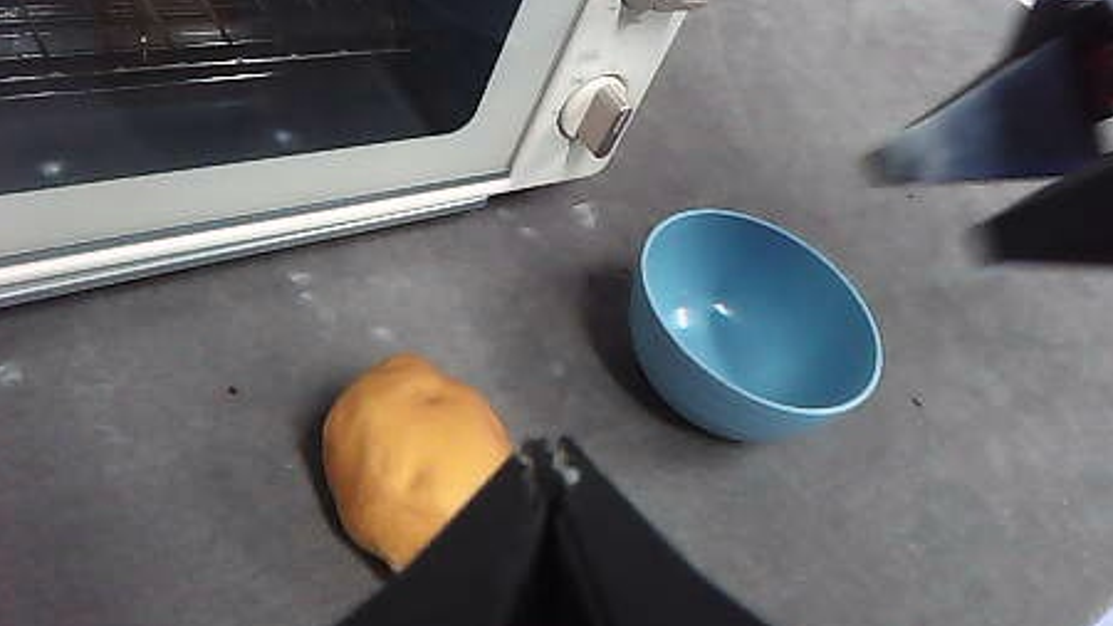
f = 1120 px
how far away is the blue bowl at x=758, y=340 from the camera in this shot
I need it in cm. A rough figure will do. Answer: 56
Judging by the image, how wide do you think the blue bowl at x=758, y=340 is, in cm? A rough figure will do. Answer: 12
